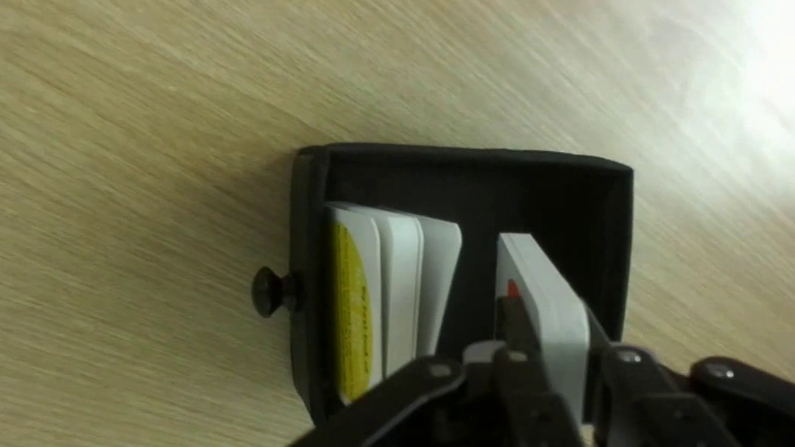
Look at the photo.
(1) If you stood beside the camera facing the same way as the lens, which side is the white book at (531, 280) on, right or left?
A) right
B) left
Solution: A) right
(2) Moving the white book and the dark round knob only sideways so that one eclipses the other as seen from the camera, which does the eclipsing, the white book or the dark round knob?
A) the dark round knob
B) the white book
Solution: B) the white book
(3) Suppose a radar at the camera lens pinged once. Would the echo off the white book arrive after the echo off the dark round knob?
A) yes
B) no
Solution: B) no
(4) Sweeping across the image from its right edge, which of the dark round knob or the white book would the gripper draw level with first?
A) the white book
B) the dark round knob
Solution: A) the white book
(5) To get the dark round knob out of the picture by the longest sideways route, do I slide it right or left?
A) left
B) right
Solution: B) right
